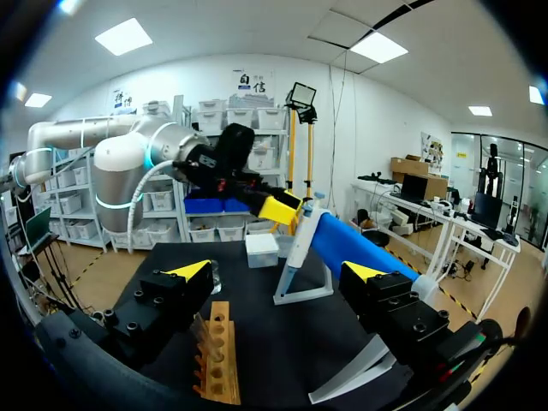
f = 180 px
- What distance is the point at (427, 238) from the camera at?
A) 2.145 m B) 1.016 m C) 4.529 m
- A)
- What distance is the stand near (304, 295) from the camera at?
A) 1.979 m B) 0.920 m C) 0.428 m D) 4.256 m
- C)
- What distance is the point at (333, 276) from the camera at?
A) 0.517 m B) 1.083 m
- A)
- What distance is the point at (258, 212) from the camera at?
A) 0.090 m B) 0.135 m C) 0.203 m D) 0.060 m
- C)
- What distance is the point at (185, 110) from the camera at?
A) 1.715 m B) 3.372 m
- A)
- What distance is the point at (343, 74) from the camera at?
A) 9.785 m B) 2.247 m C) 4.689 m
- B)
